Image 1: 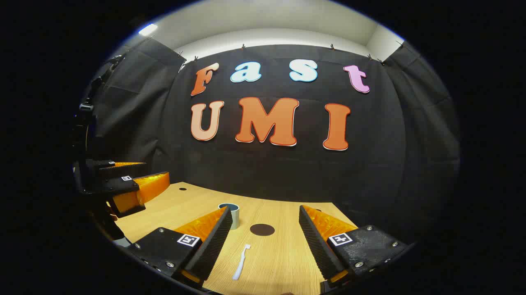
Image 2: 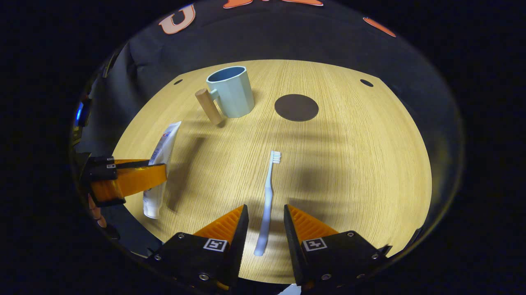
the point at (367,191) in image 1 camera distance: 25.0in.
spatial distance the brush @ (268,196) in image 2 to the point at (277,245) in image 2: 3.4in.
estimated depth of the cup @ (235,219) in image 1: 16.1in.
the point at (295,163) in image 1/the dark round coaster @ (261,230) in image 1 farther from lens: The point at (295,163) in image 1.
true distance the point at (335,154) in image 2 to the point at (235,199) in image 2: 7.1in.
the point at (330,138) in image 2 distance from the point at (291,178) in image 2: 4.3in.
